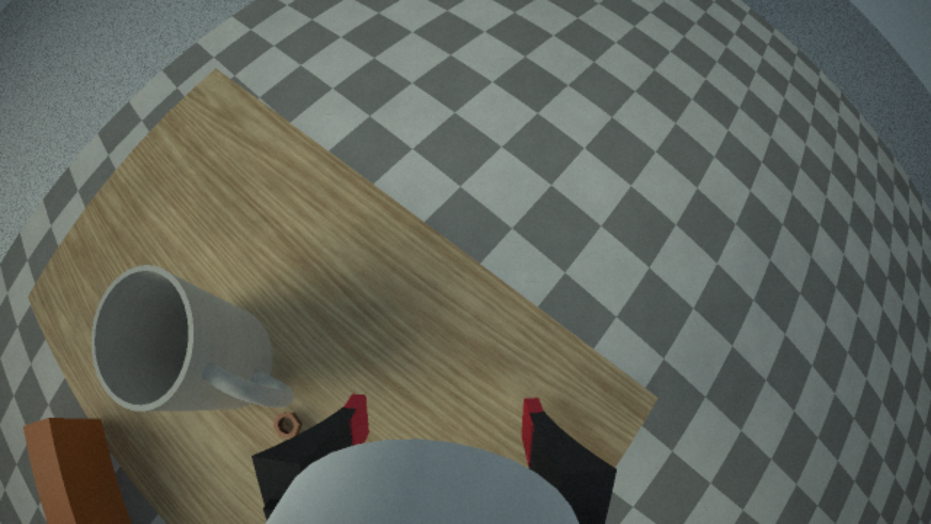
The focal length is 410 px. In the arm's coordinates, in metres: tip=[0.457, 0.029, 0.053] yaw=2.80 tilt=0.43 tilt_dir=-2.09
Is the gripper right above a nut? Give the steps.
Nut: at (280, 427)
Where the gripper would land: (441, 408)
Offset right in the picture ≈ -0.105 m
Offset up in the picture ≈ -0.019 m
Picture right, in the arm's axes = (cos(yaw), sin(yaw)) = (cos(2.80), sin(2.80)) = (-0.942, 0.335)
Picture up, in the arm's axes = (-sin(yaw), cos(yaw)) = (-0.335, -0.942)
Move = offset right × picture right + offset up × picture up = -0.105 × (-0.942, 0.335) + (-0.019) × (-0.335, -0.942) = (0.105, -0.017) m
New position = tip + move = (0.457, 0.029) + (0.105, -0.017) = (0.562, 0.012) m
Length of the move = √(0.105² + (-0.017)²) = 0.106 m
Lined up (within 0.02 m)? 0.106 ≥ 0.02, so no
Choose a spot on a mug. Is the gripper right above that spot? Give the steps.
Mug: at (157, 347)
Where the gripper would land: (441, 408)
Offset right in the picture ≈ -0.183 m
Offset up in the picture ≈ 0.023 m
Picture right, in the arm's axes = (cos(yaw), sin(yaw)) = (cos(2.80), sin(2.80)) = (-0.942, 0.335)
Picture up, in the arm's axes = (-sin(yaw), cos(yaw)) = (-0.335, -0.942)
Move = offset right × picture right + offset up × picture up = -0.183 × (-0.942, 0.335) + 0.023 × (-0.335, -0.942) = (0.165, -0.083) m
New position = tip + move = (0.457, 0.029) + (0.165, -0.083) = (0.622, -0.054) m
Length of the move = √(0.165² + (-0.083)²) = 0.185 m
Lined up (within 0.02 m)? 0.185 ≥ 0.02, so no
